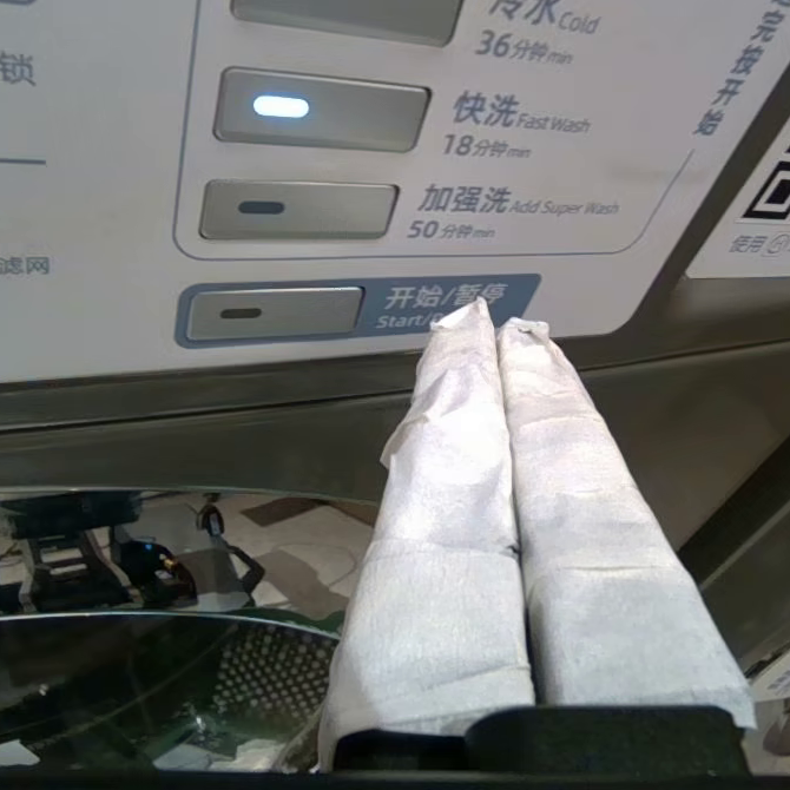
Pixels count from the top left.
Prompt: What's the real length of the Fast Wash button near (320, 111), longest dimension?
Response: 28 mm

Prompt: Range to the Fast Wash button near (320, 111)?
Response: 99 mm

